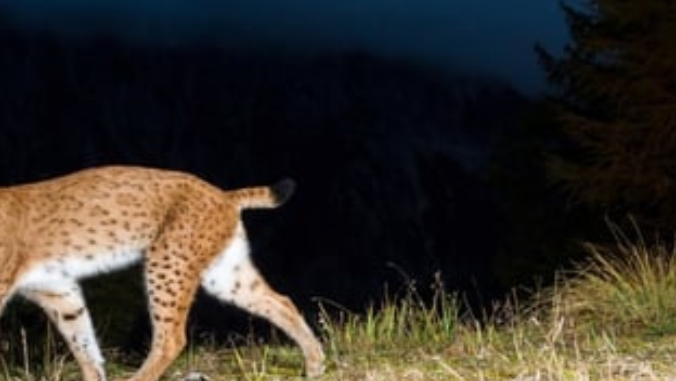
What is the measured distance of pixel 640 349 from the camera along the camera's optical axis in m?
7.31

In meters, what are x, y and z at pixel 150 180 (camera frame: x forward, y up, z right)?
(7.53, 0.06, -1.26)

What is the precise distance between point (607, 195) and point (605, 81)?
3.09 m

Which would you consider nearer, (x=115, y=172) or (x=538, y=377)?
(x=538, y=377)

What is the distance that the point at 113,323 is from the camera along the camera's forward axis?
32295 mm

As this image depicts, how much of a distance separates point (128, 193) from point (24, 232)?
27.6 inches

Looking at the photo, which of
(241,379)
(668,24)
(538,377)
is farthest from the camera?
(668,24)

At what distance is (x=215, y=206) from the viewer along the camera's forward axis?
751cm

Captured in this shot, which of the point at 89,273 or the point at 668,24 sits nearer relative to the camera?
the point at 89,273

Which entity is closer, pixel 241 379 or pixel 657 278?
pixel 241 379

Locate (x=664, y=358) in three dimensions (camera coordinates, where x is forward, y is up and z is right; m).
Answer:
(6.66, -1.04, 2.01)

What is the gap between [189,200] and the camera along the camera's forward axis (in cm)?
742

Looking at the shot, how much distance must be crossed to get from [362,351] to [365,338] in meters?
0.30

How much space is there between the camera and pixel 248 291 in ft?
25.2

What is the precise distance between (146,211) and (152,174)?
0.38 metres

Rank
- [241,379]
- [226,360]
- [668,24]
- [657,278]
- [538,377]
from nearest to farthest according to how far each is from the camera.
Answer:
[538,377] → [241,379] → [226,360] → [657,278] → [668,24]

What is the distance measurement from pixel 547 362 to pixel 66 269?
3237mm

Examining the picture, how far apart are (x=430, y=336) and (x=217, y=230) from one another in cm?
232

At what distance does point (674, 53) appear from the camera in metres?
24.0

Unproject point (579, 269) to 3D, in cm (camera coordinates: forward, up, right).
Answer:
(1034, -75, 230)

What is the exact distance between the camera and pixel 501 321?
9.85 meters

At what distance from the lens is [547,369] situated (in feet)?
19.6

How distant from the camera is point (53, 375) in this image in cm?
708
